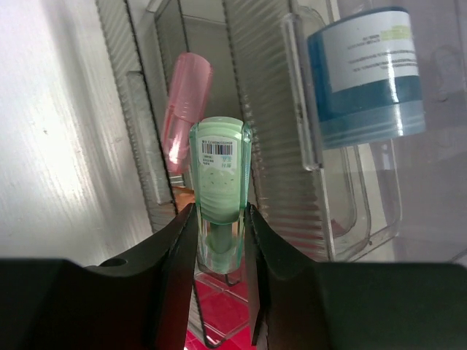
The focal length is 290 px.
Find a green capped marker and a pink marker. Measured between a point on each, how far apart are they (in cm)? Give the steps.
Green capped marker: at (220, 183), depth: about 13.3 cm
Pink marker: at (186, 109), depth: about 19.4 cm
Offset in the image plane: about 5.6 cm
Depth offset = 19.4 - 13.3 = 6.1 cm
Straight-line distance = sqrt(offset in the image plane^2 + depth offset^2) = sqrt(5.6^2 + 6.1^2) = 8.3 cm
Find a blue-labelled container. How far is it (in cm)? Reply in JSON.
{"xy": [365, 73], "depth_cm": 15.5}
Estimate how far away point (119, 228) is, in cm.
23.4
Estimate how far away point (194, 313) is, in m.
0.161
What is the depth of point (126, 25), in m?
0.146
